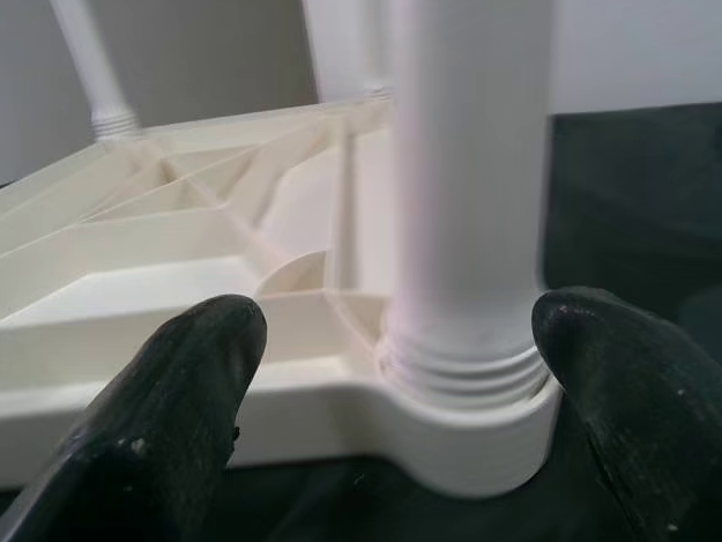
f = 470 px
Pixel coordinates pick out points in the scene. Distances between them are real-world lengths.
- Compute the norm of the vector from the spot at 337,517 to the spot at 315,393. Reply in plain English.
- The vector from the spot at 337,517 to the spot at 315,393 has a length of 35mm.
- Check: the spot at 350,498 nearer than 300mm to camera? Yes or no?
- Yes
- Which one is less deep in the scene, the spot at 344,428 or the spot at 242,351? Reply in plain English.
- Of the two, the spot at 344,428 and the spot at 242,351, the one nearest the camera is the spot at 242,351.
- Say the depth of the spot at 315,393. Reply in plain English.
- The depth of the spot at 315,393 is 138mm.
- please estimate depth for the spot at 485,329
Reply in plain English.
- Looking through the camera, the spot at 485,329 is about 118mm away.
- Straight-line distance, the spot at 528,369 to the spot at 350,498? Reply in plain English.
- Going straight from the spot at 528,369 to the spot at 350,498 covers 63mm.
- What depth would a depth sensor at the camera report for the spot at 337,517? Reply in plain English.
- The camera depth at the spot at 337,517 is 132mm.
